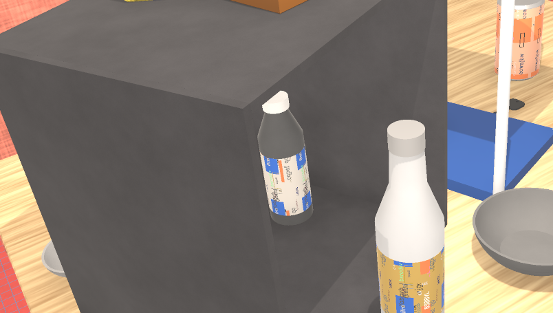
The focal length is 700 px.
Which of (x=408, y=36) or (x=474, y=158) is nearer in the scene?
(x=408, y=36)

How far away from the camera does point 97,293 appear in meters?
0.700

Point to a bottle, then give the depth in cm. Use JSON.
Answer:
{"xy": [410, 232], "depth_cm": 58.2}

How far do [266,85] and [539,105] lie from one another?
2.190ft

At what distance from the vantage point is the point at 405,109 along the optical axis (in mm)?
747

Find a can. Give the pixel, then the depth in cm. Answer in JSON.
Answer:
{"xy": [523, 35], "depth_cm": 102.0}

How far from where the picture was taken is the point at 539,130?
91.7 cm

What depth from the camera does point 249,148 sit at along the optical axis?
44.6cm

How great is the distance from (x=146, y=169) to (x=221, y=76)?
0.342ft

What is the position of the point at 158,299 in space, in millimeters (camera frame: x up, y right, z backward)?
(-130, -107, -630)

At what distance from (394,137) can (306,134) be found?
308 millimetres

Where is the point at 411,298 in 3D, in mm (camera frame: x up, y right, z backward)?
(-127, 120, -620)

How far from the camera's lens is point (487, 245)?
710 millimetres

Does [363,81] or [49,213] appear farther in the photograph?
[363,81]

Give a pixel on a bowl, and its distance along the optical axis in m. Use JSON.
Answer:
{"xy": [523, 230], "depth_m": 0.776}

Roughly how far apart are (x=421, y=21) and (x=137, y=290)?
37.5cm

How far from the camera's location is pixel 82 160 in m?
0.578

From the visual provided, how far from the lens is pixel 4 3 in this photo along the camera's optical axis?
1.062 meters

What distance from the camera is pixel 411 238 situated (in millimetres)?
584

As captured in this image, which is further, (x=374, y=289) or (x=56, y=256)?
(x=56, y=256)
